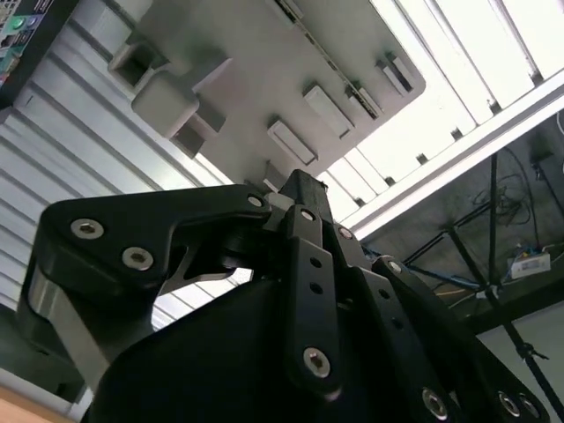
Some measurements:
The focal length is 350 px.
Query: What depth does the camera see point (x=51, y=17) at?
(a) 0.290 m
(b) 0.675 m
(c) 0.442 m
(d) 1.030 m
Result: a
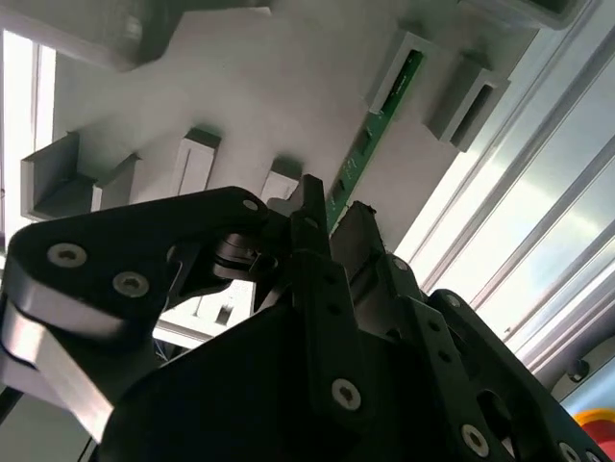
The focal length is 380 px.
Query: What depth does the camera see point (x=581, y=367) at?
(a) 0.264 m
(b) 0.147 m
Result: a
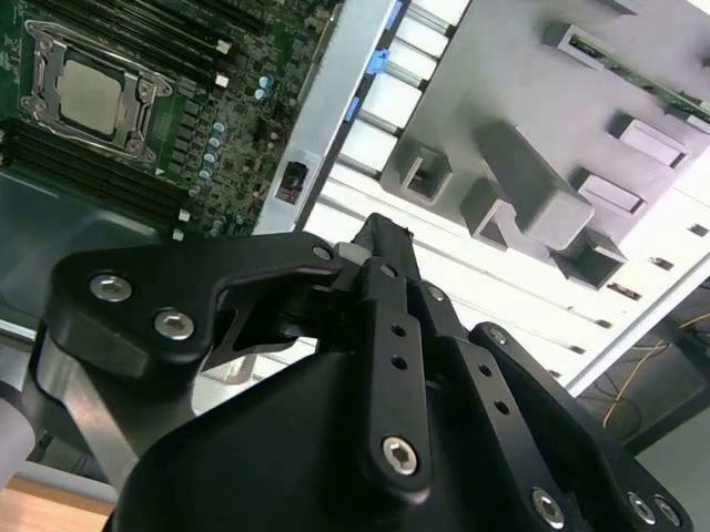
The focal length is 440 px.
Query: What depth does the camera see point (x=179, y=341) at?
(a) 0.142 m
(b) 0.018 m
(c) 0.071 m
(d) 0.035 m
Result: c
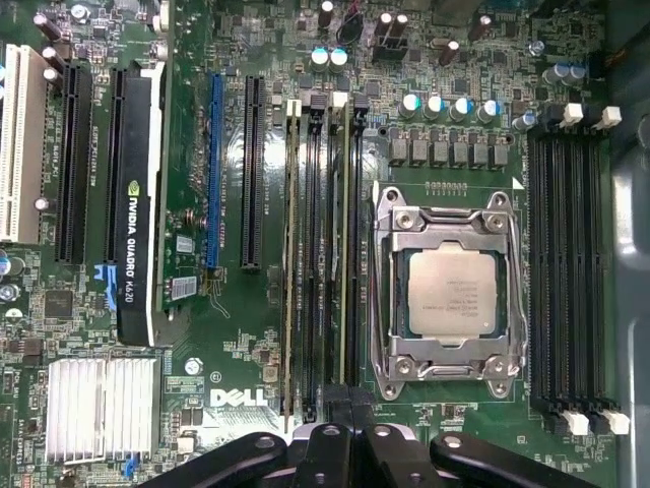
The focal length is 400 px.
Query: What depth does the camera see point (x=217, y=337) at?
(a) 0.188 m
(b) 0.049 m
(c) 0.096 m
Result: a
